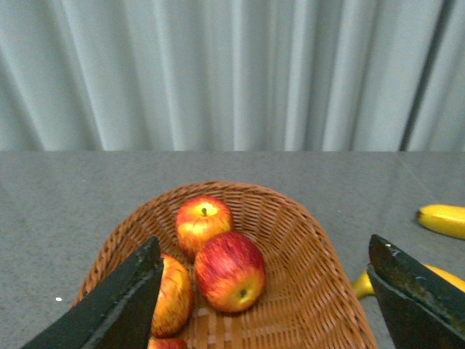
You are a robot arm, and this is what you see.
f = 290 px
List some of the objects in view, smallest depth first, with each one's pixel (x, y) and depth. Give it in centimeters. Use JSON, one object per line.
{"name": "red apple", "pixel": [229, 269], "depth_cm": 26.3}
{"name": "brown wicker basket", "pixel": [309, 300], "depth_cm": 28.3}
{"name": "red apple", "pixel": [200, 219], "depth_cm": 31.4}
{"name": "yellow banana", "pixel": [449, 220], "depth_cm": 38.2}
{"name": "gray curtain", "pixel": [182, 75], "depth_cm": 56.6}

